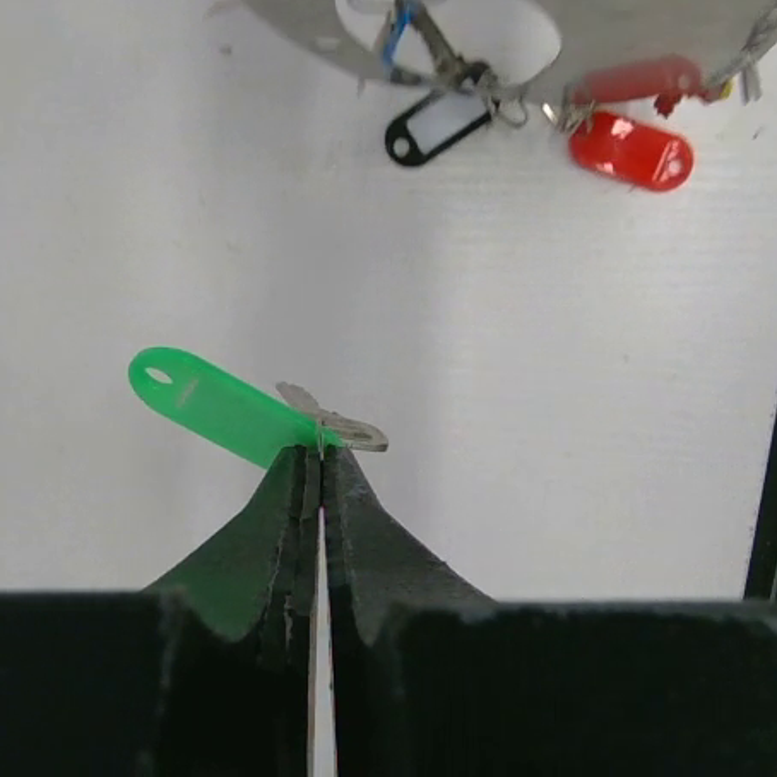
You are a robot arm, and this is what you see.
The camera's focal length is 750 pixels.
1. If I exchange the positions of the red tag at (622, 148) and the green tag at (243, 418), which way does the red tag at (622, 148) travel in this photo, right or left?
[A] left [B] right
A
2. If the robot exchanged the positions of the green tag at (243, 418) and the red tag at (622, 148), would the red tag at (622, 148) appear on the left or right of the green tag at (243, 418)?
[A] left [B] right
A
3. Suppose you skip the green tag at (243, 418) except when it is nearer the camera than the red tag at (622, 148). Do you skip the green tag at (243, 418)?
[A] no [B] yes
A
